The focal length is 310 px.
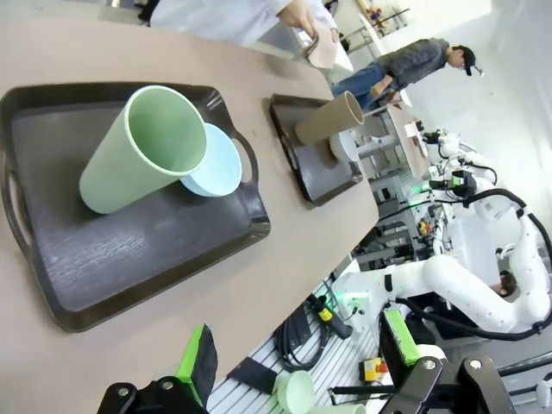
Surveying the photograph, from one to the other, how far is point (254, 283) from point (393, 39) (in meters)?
4.298

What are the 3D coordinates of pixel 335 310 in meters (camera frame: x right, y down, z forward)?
(0.195, 0.320, 0.975)

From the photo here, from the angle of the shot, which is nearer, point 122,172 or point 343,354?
point 122,172

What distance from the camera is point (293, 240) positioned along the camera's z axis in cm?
64.4

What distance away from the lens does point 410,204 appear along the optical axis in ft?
7.431

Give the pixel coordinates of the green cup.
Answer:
[142, 151]

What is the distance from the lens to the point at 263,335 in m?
0.499

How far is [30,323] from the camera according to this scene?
0.236 meters

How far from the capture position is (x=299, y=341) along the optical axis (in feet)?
2.524

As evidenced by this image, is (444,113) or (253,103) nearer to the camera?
(253,103)

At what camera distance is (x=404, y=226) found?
2.363 m

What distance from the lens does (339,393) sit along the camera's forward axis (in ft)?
2.276

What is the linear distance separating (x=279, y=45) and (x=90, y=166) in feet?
9.977

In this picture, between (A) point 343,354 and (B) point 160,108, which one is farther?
(A) point 343,354

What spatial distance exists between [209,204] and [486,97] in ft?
13.781

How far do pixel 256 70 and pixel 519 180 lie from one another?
13.560 feet

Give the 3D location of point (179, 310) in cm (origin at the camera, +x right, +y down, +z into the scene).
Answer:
(-12.9, 13.2, 39.4)

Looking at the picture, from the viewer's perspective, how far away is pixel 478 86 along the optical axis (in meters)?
3.240
